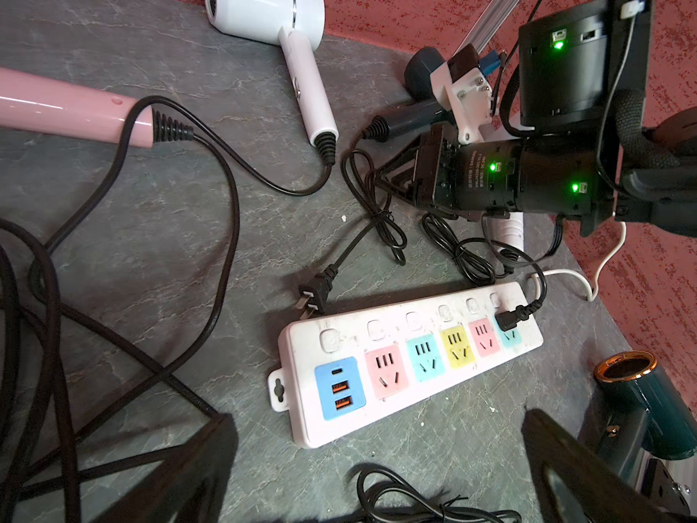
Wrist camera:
How far left/right must the TCP travel to sit in line with the black plug @ [313, 291]?

5.5 cm left

fingers to the white power strip @ [366, 362] how far

Approx. 13.5 cm

How far forward until the jaws are level with the black plug @ [313, 291]?

Approx. 14.8 cm

